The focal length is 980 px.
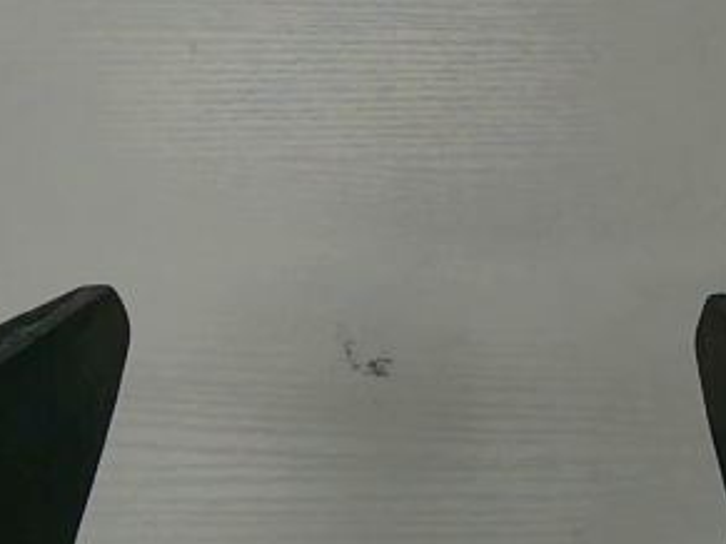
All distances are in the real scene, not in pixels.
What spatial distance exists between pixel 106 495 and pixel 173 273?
0.247ft

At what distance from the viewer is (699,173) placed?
0.31m

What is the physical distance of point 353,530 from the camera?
0.33m

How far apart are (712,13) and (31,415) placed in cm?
26.0

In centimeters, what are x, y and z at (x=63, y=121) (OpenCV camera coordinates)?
(-9.5, -4.9, 31.8)

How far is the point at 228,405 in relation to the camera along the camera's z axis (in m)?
0.32

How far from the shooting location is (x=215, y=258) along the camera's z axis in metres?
0.32

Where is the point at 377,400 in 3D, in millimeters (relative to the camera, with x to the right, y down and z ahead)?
(5, 41, 322)

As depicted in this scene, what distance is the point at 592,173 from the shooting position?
312mm

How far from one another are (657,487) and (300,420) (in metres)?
0.12

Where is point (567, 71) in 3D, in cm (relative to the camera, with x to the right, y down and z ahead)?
(6.7, -6.5, 31.0)

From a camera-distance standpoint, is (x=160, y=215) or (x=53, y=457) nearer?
(x=53, y=457)

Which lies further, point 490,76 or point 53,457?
point 490,76

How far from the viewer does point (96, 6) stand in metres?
0.32

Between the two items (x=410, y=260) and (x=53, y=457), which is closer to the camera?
(x=53, y=457)

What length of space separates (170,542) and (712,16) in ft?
0.81

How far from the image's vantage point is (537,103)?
0.31 meters

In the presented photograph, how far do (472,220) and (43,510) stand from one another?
0.680ft

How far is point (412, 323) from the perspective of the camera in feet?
1.05

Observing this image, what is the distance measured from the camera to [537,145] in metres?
0.31

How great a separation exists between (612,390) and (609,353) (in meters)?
0.01
